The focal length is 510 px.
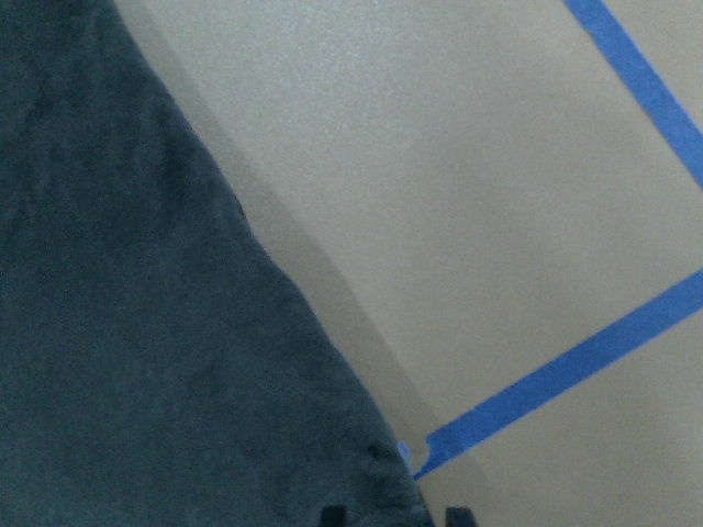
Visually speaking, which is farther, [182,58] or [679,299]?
[182,58]

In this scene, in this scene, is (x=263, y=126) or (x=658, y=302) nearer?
(x=658, y=302)

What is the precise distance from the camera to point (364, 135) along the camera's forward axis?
0.17 metres

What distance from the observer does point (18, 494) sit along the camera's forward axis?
17.3cm

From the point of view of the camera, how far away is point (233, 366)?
0.551 feet

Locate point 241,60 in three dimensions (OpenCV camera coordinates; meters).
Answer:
(-0.040, -0.072, 0.181)

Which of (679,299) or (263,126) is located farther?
(263,126)

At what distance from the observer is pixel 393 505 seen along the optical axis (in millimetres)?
154

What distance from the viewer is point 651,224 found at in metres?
0.16

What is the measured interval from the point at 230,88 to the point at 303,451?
12.7cm

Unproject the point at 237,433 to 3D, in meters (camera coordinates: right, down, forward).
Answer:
(-0.038, 0.056, 0.167)

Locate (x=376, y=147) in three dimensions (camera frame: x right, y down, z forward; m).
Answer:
(0.008, -0.039, 0.172)

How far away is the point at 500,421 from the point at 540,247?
0.06 m

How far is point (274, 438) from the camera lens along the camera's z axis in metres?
0.17

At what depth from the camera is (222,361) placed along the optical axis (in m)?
0.17

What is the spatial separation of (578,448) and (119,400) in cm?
15.0

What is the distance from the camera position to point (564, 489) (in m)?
0.16

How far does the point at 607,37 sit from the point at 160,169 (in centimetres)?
15.6

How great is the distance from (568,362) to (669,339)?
31 millimetres

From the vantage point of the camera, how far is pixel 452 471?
0.16 meters
